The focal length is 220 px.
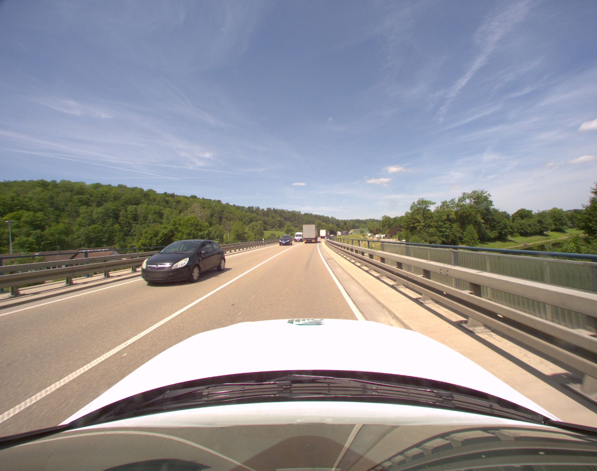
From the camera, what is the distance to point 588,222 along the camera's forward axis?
16205 millimetres

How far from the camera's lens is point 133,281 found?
7.78m

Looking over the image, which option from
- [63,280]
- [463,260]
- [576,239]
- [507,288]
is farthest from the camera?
[576,239]

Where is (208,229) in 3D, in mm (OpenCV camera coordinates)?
(-22318, -1067, 52792)

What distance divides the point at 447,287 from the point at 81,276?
39.4ft

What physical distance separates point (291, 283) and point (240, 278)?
2.10 metres

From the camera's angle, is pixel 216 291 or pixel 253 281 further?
pixel 253 281

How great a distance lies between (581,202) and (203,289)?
28234 mm

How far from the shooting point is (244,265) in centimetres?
1176

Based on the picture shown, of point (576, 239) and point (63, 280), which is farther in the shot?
point (576, 239)

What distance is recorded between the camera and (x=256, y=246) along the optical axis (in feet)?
110

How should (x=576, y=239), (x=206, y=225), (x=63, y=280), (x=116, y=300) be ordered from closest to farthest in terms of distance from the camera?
(x=116, y=300) < (x=63, y=280) < (x=576, y=239) < (x=206, y=225)

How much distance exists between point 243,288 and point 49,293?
5.12m

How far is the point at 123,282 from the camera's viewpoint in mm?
7665

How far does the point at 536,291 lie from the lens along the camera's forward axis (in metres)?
2.26

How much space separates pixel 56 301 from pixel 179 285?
2.64m

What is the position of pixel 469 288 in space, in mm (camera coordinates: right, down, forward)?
(2430, 774, 3243)

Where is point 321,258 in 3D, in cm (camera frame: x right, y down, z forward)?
(122, 160, 1474)

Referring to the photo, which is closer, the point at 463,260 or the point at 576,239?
the point at 463,260

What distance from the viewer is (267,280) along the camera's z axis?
25.4 ft

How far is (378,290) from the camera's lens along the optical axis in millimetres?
5568

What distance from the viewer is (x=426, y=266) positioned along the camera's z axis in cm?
435

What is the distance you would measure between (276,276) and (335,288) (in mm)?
2713
